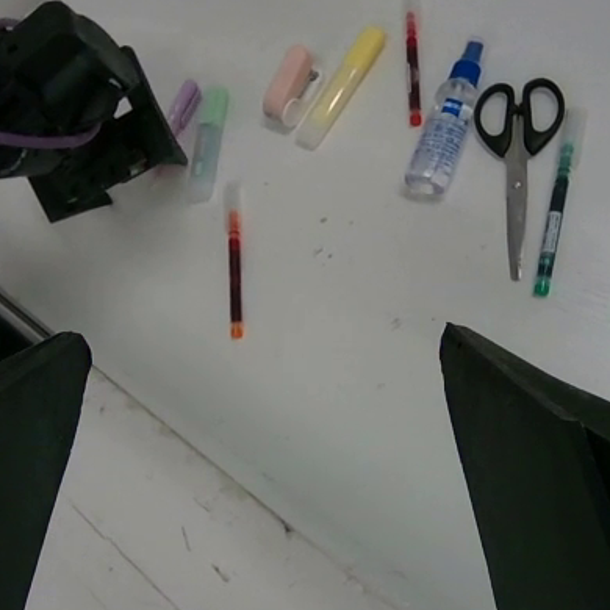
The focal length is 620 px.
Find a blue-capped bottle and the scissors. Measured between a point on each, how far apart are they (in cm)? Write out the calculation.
Blue-capped bottle: pixel (440, 149), depth ~ 45.2 cm
Scissors: pixel (520, 139), depth ~ 45.5 cm
Gap in the image plane ~ 6.0 cm
Depth gap = 45.5 - 45.2 = 0.3 cm
Total distance = sqrt(gap in the image plane**2 + depth gap**2) = sqrt(6.0**2 + 0.3**2) = 6.0 cm
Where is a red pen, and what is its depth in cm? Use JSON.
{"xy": [412, 3], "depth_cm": 54.5}
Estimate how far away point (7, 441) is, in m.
0.106
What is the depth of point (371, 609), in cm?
38.6
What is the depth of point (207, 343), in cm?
50.7
